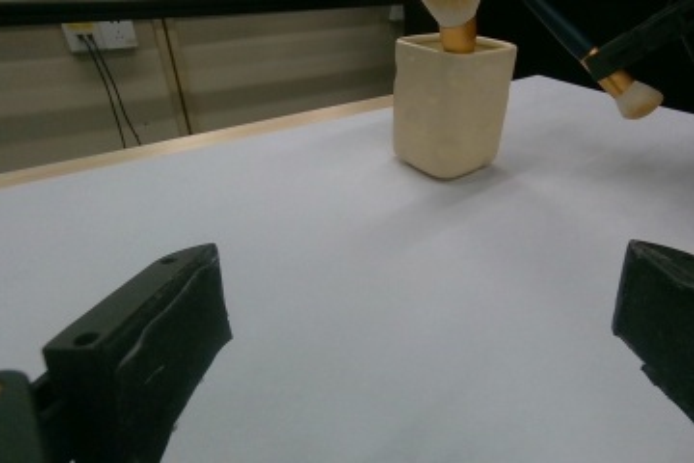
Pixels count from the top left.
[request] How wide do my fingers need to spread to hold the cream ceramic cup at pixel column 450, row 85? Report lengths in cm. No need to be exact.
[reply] about 10 centimetres
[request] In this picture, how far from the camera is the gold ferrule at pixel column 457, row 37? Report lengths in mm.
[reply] about 304 millimetres
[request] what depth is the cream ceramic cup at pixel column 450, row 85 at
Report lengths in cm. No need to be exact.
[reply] about 32 centimetres
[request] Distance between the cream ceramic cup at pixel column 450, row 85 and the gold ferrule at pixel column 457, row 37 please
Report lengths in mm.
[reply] about 35 millimetres
